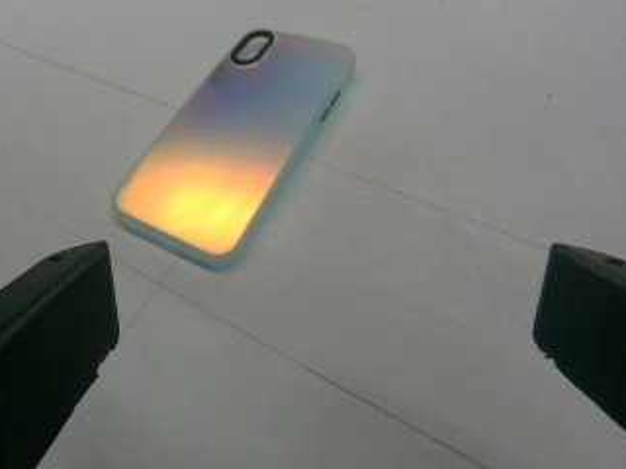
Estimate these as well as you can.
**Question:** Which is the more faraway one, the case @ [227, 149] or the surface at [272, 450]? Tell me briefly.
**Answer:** Probably the case @ [227, 149].

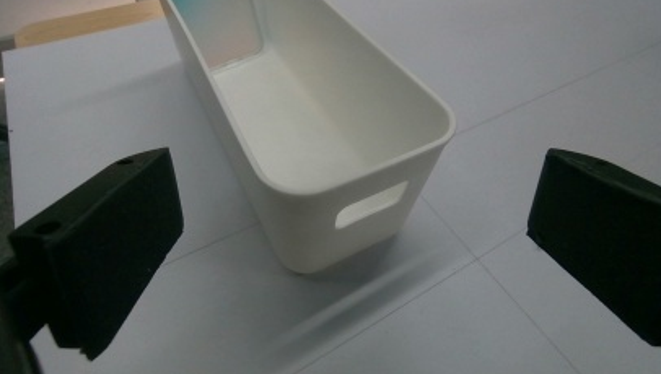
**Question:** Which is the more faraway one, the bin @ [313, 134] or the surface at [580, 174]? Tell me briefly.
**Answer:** Probably the bin @ [313, 134].

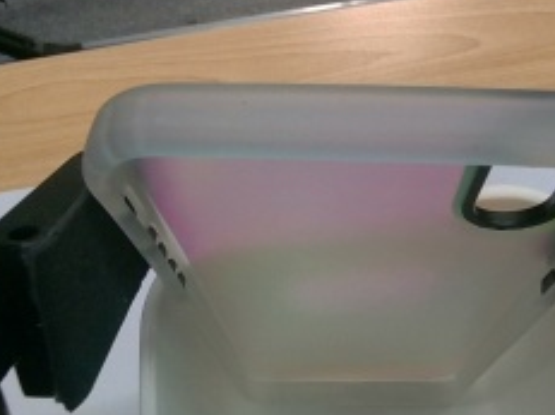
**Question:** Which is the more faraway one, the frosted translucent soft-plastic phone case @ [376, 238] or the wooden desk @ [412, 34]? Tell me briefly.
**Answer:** Probably the wooden desk.

